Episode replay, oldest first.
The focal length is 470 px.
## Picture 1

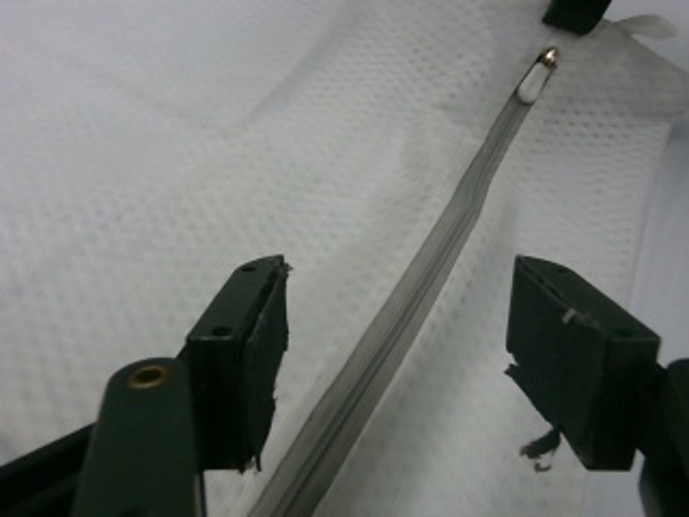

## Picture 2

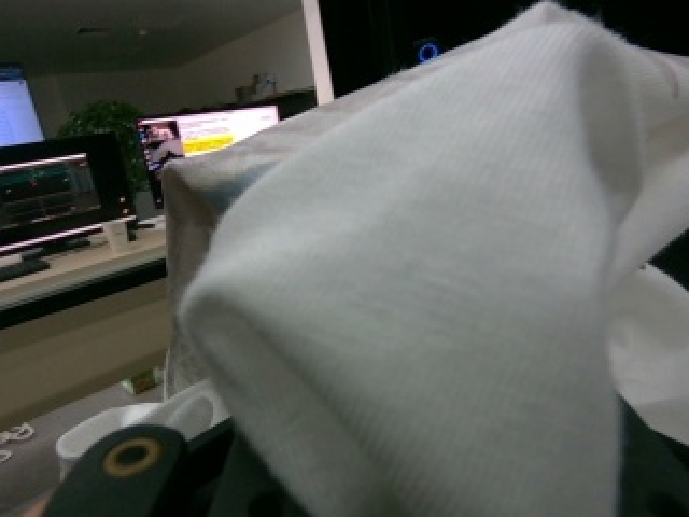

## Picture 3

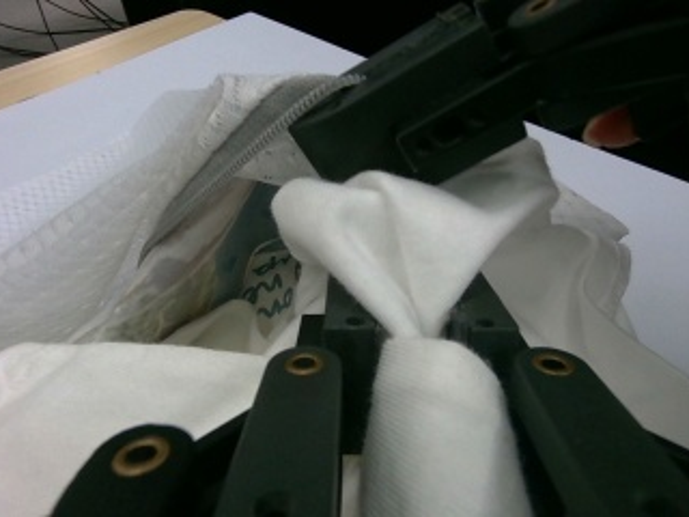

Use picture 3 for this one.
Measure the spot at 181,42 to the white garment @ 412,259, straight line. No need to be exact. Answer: roughly 48 cm
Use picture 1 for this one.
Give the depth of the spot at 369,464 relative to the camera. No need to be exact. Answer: roughly 14 cm
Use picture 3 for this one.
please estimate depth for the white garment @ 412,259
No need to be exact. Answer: roughly 8 cm
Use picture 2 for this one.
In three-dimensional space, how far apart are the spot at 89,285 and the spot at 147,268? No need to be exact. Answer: roughly 14 cm
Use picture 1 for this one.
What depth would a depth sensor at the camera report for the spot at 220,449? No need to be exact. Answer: roughly 7 cm
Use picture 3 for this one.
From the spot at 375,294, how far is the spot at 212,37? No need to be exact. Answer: roughly 49 cm
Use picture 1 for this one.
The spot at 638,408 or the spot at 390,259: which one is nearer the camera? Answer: the spot at 638,408
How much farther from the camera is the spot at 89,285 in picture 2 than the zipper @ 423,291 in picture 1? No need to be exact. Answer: 91 cm
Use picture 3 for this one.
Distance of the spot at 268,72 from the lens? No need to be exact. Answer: roughly 45 cm
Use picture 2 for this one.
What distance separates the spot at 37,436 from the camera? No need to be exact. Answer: roughly 167 cm
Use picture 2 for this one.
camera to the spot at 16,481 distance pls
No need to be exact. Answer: roughly 145 cm
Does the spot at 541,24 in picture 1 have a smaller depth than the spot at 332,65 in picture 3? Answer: yes
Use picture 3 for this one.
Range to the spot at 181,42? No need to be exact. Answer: roughly 47 cm
